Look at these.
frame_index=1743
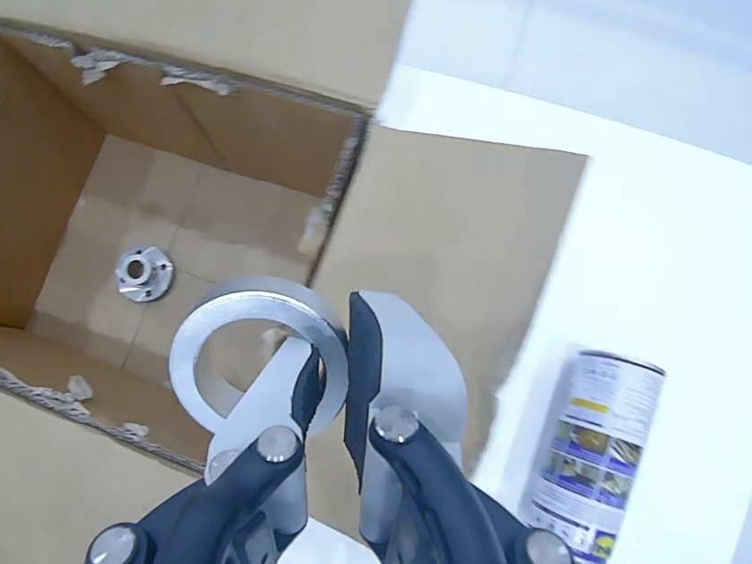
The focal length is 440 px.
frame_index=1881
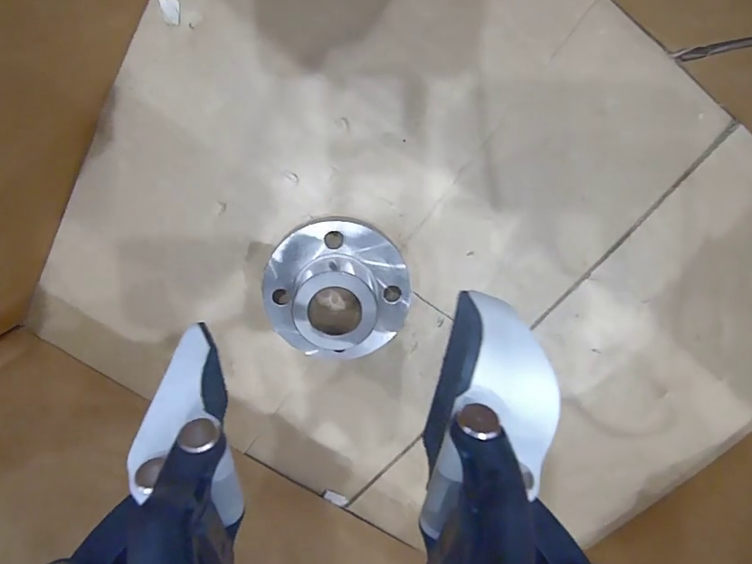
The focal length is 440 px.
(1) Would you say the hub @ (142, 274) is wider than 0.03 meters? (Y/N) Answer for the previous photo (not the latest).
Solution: Y
